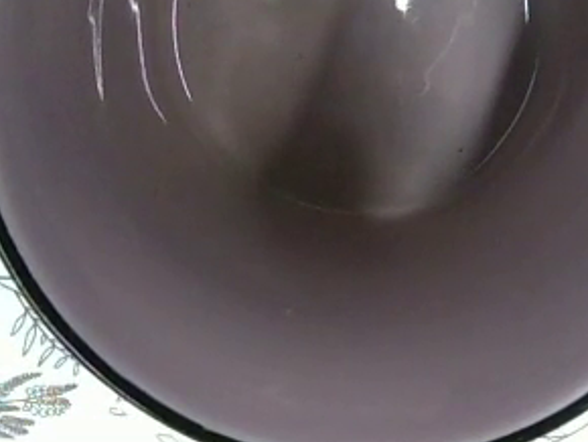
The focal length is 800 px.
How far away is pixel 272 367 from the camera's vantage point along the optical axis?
4.34 inches

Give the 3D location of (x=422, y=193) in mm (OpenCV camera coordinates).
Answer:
(23, -5, 144)

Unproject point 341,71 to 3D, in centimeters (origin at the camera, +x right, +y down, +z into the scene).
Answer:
(0.9, -2.6, 14.8)

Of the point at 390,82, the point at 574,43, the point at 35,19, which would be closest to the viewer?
the point at 35,19

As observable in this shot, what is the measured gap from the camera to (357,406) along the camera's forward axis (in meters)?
0.106

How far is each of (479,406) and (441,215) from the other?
0.045 metres

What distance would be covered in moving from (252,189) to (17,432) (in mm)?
137

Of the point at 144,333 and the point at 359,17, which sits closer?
the point at 144,333

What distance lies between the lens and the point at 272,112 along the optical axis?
148 mm

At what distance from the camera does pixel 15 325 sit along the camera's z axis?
23.4cm

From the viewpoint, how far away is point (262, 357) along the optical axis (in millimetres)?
111

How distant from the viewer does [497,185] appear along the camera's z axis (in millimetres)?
134

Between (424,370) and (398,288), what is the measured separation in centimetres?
1.9

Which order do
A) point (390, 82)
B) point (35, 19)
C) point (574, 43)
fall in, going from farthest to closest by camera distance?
1. point (390, 82)
2. point (574, 43)
3. point (35, 19)

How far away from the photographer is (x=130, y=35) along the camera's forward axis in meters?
0.125

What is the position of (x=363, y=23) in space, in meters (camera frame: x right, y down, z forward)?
(0.013, -0.035, 0.147)

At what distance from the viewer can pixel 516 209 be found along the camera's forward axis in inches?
5.00

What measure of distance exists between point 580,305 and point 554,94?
0.136ft

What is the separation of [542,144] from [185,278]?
0.061 m

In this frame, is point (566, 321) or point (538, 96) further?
point (538, 96)

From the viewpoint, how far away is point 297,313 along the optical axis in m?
0.121

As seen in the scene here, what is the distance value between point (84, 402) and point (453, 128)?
0.149 metres

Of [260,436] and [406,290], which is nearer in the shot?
[260,436]
